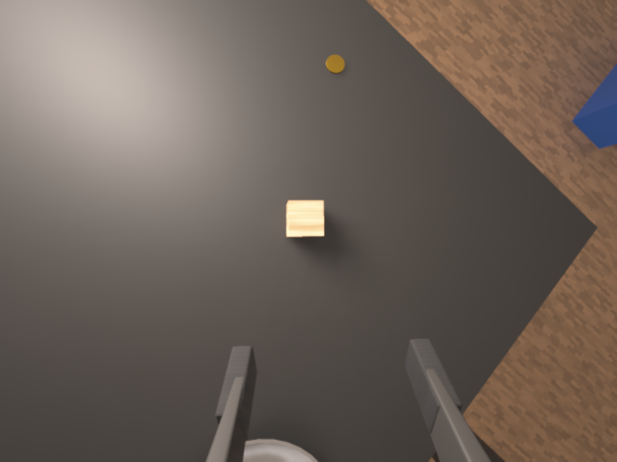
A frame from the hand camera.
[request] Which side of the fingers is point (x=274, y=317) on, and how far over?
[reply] left by 4.0 centimetres
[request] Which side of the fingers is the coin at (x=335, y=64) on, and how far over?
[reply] right by 2.1 centimetres
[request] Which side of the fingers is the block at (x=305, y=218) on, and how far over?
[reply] left by 1.1 centimetres
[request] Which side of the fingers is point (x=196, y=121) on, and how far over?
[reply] left by 10.9 centimetres
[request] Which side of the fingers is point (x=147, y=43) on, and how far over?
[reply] left by 15.2 centimetres
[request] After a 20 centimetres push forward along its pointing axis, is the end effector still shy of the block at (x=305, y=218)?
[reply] no
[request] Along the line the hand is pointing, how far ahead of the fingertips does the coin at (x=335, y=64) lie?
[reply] 22.6 centimetres
